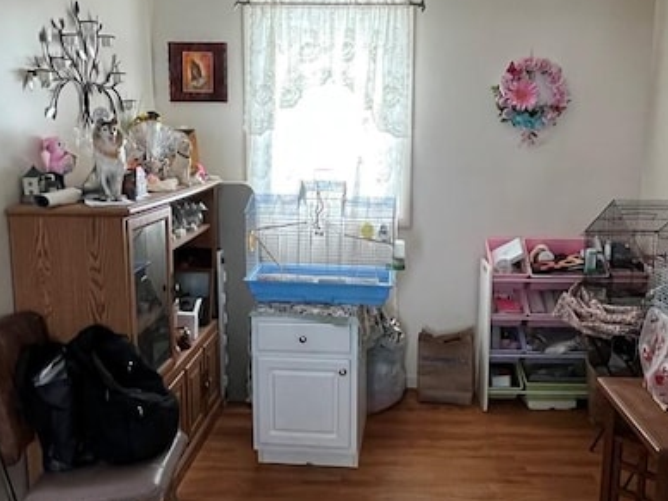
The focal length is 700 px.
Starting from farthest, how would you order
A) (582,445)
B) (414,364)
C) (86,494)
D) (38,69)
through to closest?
(414,364) → (582,445) → (38,69) → (86,494)

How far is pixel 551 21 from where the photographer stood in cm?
379

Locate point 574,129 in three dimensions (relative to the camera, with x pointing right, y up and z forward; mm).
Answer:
(1337, 670, 3864)

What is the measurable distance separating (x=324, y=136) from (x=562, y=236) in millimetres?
1468

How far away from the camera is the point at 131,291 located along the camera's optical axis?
251 cm

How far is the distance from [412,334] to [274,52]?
1.79m

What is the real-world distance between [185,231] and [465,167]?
162 cm

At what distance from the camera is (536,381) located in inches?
151

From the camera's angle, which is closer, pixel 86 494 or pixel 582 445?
pixel 86 494

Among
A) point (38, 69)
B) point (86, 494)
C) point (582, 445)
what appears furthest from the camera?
point (582, 445)

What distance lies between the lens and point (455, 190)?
3.96 meters

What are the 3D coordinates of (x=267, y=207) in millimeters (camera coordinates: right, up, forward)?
(-357, 232, 3785)

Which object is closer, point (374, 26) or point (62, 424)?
point (62, 424)

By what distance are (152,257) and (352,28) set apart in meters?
1.75

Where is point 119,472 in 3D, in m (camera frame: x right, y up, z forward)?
(-0.68, -0.71, 2.24)

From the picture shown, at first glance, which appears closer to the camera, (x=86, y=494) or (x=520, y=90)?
(x=86, y=494)

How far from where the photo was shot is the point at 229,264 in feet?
12.6

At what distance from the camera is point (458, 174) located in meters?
3.94

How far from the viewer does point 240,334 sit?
3.90 metres

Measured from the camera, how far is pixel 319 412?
10.2 ft

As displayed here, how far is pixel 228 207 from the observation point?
3777mm

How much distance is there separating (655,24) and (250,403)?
3024mm

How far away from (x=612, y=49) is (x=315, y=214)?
73.2 inches
